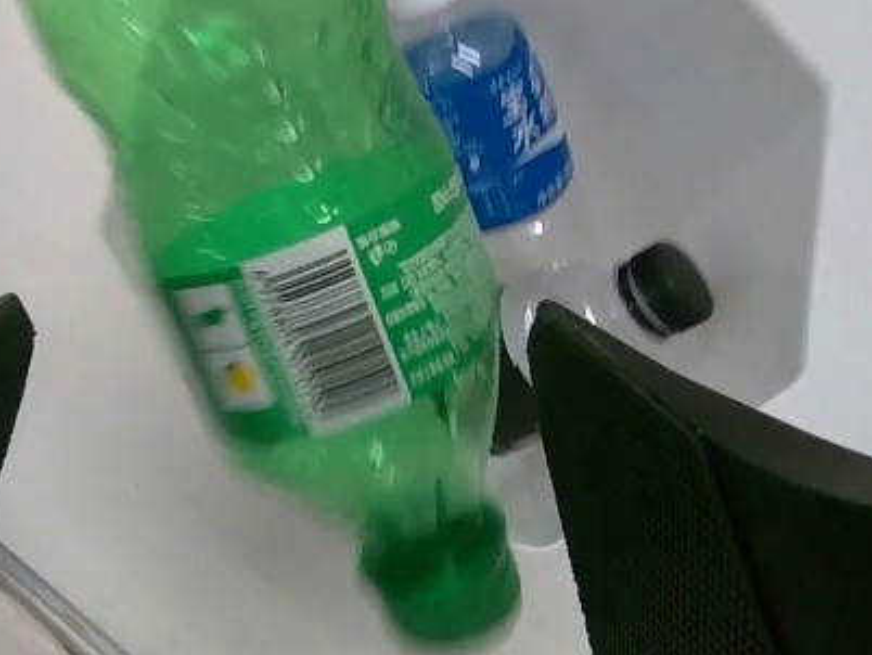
Query: Seen from the camera, does reaching the green bottle seen at (270,228) from its left put the hand between the black cap seen at (662,289) and the green bottle seen at (270,228)?
A. yes B. no
Result: B
Query: Trimming one side off the image so that the bin seen at (725,98) stays in, which side goes, the right or left?
A. left B. right
Result: A
Query: Where would you grab the bin seen at (725,98), its right or left side, to pull it out toward the nearest side edge of the image?
A. left B. right
Result: B
Query: Which edge of the image, right or left, should be trimmed inward to remove the black cap seen at (662,289) while keeping the green bottle seen at (270,228)?
A. right B. left
Result: A
Query: If you pan a magnifier upward starting at the photo's bottom edge, which of the blue-label bottle seen at (486,109) or the black cap seen at (662,289) does it pass over first?
A. the blue-label bottle B. the black cap
Result: B
Query: If the green bottle seen at (270,228) gets picked up only if it is not farther from the camera than the blue-label bottle seen at (486,109), does the green bottle seen at (270,228) get picked up?
A. no B. yes
Result: B
